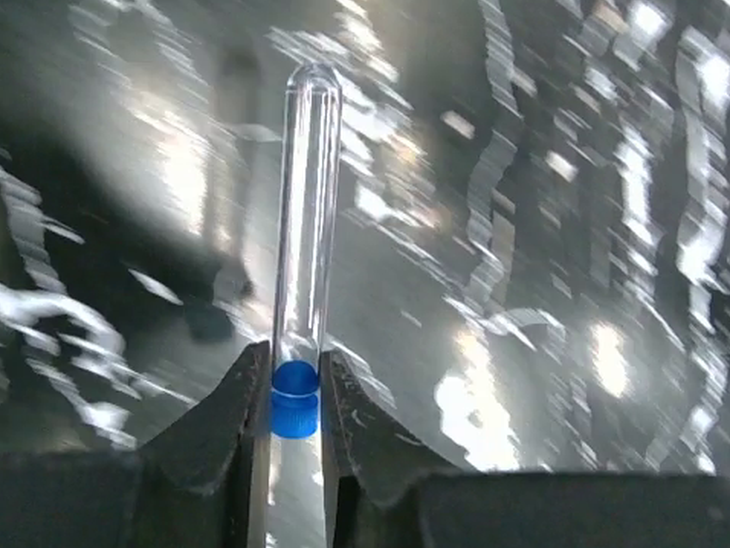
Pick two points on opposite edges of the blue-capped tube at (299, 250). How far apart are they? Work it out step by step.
True size ≈ 1.2 cm
Edge pixels: (280, 249), (332, 252)
Size in the image = sqrt((332 - 280)^2 + (252 - 249)^2) = 52 px
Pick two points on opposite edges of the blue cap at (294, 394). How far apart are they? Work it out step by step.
True size ≈ 1.8 cm
Edge pixels: (294, 361), (294, 438)
Size in the image = 438 - 361 = 77 px
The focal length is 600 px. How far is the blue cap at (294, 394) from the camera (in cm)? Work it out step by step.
Depth = focal length * true size / size in the image = 600 * 1.8 / 77 = 14.0 cm
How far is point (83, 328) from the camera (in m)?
0.153
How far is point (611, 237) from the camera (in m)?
0.228
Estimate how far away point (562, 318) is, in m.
0.231
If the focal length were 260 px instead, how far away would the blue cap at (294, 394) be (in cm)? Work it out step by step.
Depth = focal length * true size / size in the image = 260 * 1.8 / 77 = 6.1 cm
